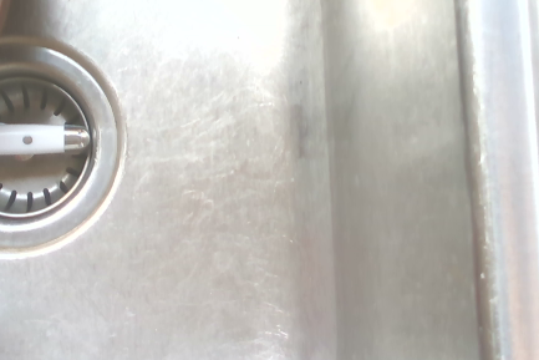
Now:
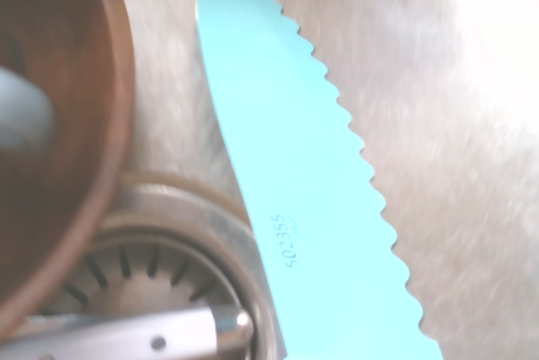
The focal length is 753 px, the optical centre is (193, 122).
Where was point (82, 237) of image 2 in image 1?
out of view
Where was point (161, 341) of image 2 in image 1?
[29, 139]
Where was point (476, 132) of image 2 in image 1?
[245, 28]
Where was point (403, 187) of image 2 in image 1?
[194, 59]
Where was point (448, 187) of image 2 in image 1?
[222, 61]
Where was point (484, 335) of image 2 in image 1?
[228, 152]
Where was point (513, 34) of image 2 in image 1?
out of view
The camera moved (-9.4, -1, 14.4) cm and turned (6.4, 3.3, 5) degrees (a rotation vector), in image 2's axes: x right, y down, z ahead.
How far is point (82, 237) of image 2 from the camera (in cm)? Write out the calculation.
In image 1: out of view, so can't triangulate
Estimated depth ≈ 19.5 cm
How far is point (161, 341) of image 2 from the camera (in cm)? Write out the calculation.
In image 1: (29, 139)
Lens distortion: small
With the camera's turn undone = (29, 139) rotated by (-6.4, -3.3, -5) degrees = (-13, 241)
Shift in x = -13 - 161 = -174 px
Pixels from centre = -13 - 193 = -206 px
Depth = (focal length × move right - pixels from centre × move ahead) / shift = (753 × (-9.4) - (-206) × 14.4) / (-174) = (-7078.2 - (-2966.4)) / (-174) = -4111.8 / (-174) = 23.6 cm
